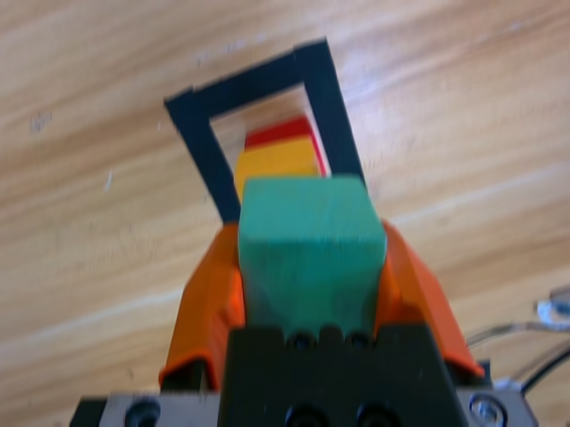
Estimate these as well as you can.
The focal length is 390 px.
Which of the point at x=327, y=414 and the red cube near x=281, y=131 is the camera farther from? the red cube near x=281, y=131
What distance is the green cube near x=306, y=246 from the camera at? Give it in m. 0.108 m
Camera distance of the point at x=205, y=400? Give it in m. 0.077 m
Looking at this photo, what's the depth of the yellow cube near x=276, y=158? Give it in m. 0.186 m
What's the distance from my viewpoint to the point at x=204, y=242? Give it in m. 0.279 m
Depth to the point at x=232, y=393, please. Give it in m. 0.067 m
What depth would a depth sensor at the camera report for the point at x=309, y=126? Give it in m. 0.218 m
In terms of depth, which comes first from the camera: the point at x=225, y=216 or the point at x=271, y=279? the point at x=271, y=279
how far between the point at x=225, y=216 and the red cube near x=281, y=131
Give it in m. 0.076 m
